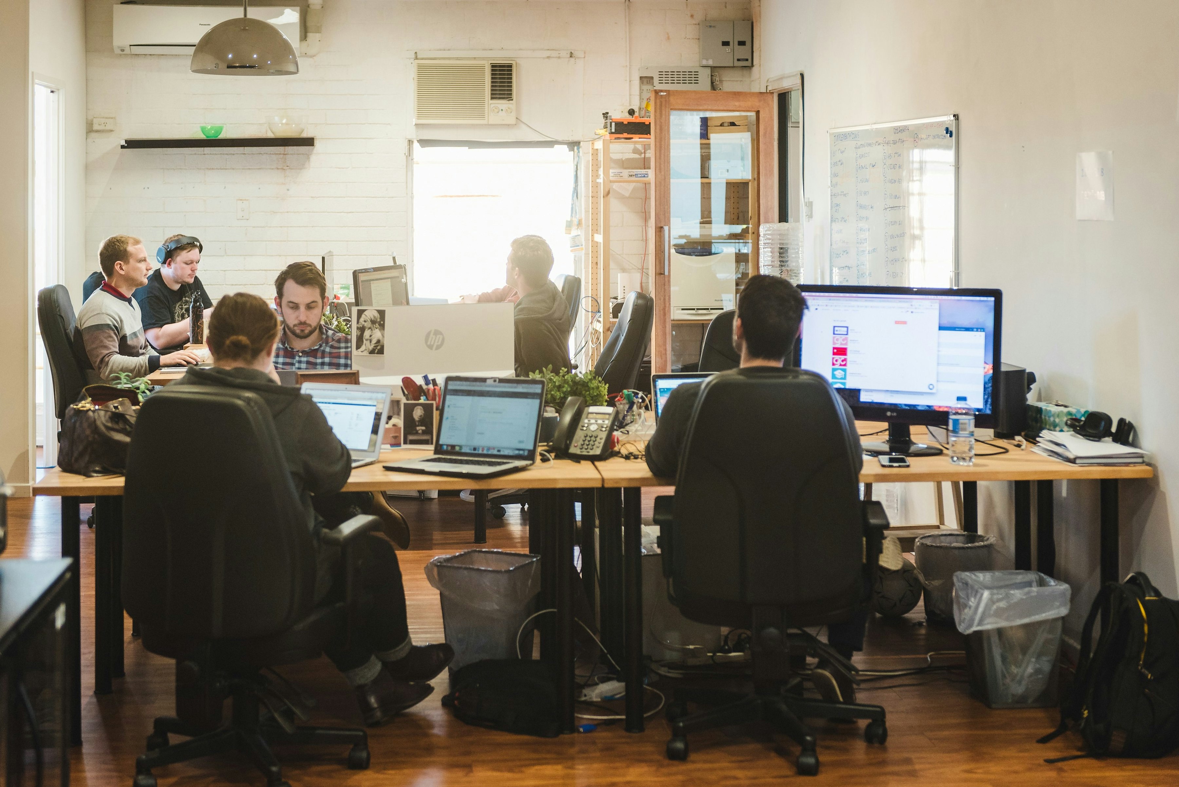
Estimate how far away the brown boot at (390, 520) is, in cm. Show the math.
Endpoints: (373, 491), (407, 548)
Actual span: about 21.5 cm
Apparent span = sqrt((407 - 373)^2 + (548 - 491)^2) = 66 px
Focal length: about 1060 px
Distance from the camera = focal length * actual span / apparent span = 1060 * 21.5 / 66 = 345.3 cm
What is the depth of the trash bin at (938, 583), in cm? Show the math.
Endpoints: (951, 532), (951, 623)
Actual span: about 30.2 cm
Apparent span = 623 - 532 = 91 px
Distance from the camera = focal length * actual span / apparent span = 1060 * 30.2 / 91 = 351.8 cm
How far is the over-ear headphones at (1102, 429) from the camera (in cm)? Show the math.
Endpoints: (1065, 421), (1136, 432)
Actual span: about 19.6 cm
Apparent span = sqrt((1136 - 1065)^2 + (432 - 421)^2) = 72 px
Distance from the camera = focal length * actual span / apparent span = 1060 * 19.6 / 72 = 288.6 cm
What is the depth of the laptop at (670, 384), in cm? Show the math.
Endpoints: (656, 423), (716, 373)
Actual span: about 23.0 cm
Apparent span = sqrt((716 - 656)^2 + (423 - 373)^2) = 78 px
Distance from the camera = focal length * actual span / apparent span = 1060 * 23.0 / 78 = 312.6 cm
